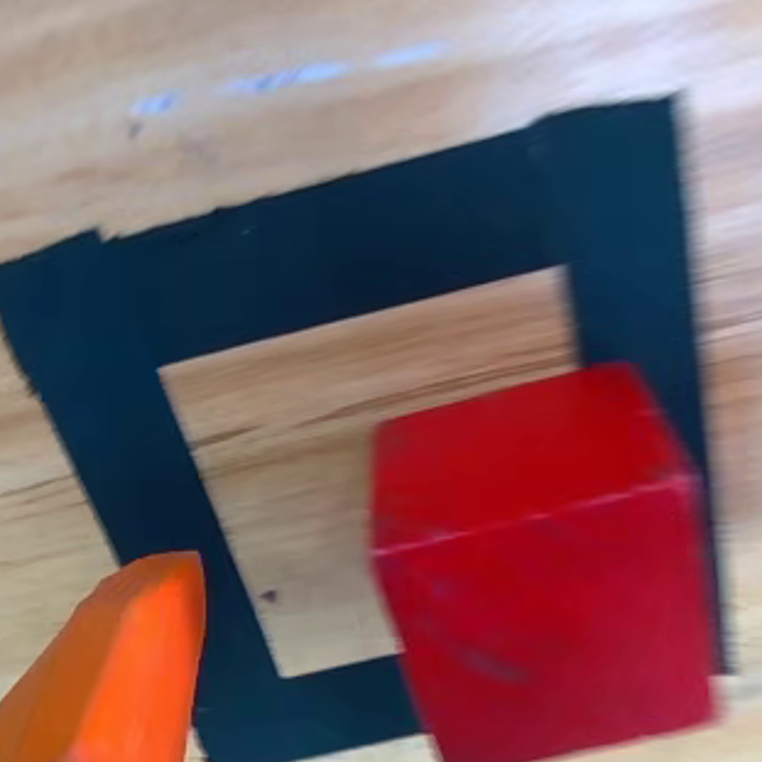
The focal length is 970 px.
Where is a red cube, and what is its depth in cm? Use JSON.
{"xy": [540, 562], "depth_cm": 11.9}
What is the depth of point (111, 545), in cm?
16.3
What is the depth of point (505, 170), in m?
0.13
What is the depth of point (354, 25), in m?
0.12
